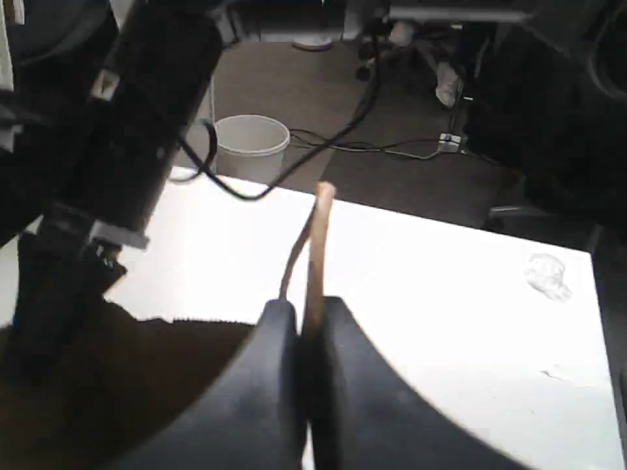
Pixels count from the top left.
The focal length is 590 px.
Which is the far one, the point at [364, 196] or the point at [190, 192]?
(A) the point at [190, 192]
(B) the point at [364, 196]
B
How much greater is the camera distance to the point at [426, 51] than to the point at [586, 240]?
(A) 1.4 m
(B) 0.7 m
(C) 0.2 m
(D) 0.4 m
A
Depth of the point at [5, 237] from the viewer?
(A) 0.5 m
(B) 0.8 m
(C) 0.3 m
B
What distance is there between the point at [609, 425] and the point at [190, 192]?
(A) 0.6 m
(B) 0.3 m
(C) 0.2 m
(D) 0.1 m
A
Tell me which of the point at [308, 130] and the point at [609, 425] is more distant from the lens.
(A) the point at [609, 425]
(B) the point at [308, 130]
B
